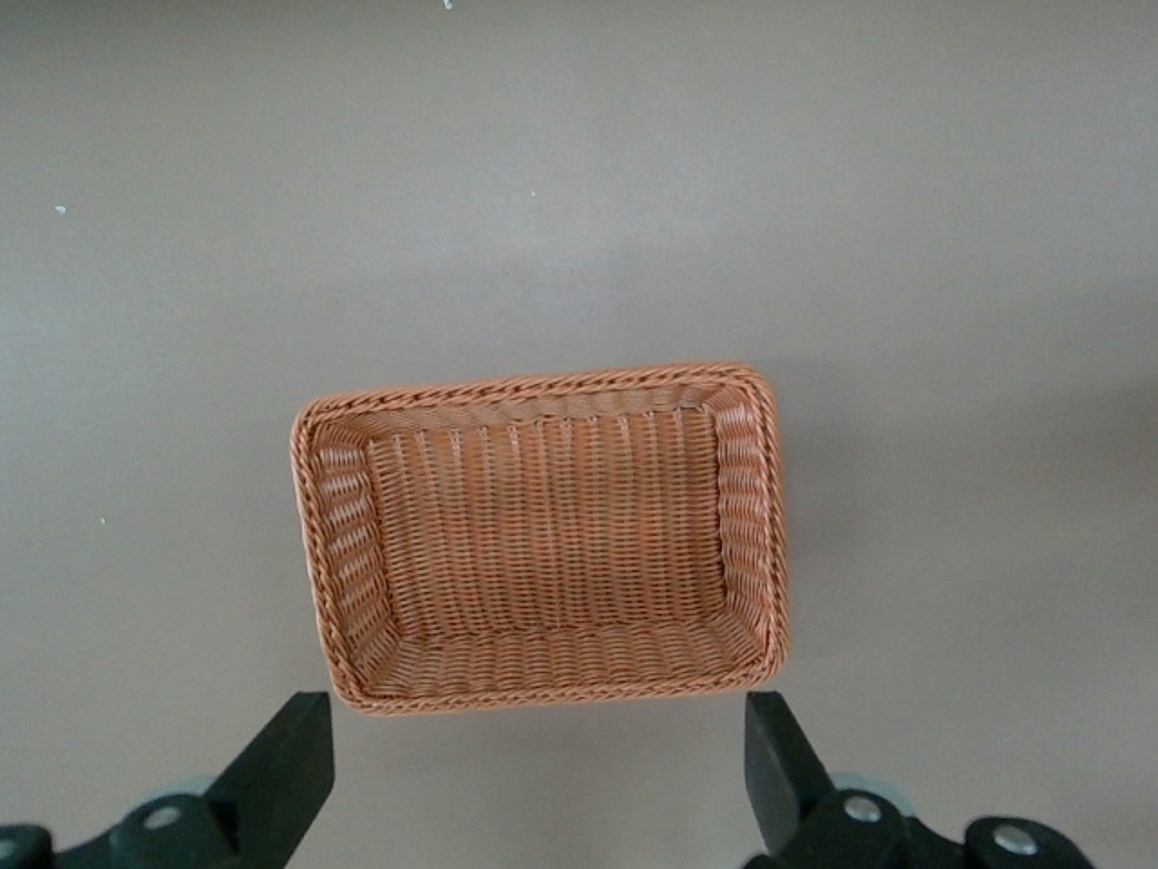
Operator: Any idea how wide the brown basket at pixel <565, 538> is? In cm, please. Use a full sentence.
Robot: The real width of the brown basket at pixel <565, 538> is roughly 24.3 cm.
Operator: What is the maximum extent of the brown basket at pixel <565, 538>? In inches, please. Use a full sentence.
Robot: A ruler laid along the brown basket at pixel <565, 538> would read about 13.5 in.
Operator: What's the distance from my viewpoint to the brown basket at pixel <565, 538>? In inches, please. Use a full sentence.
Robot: In this image, the depth of the brown basket at pixel <565, 538> is roughly 22.2 in.
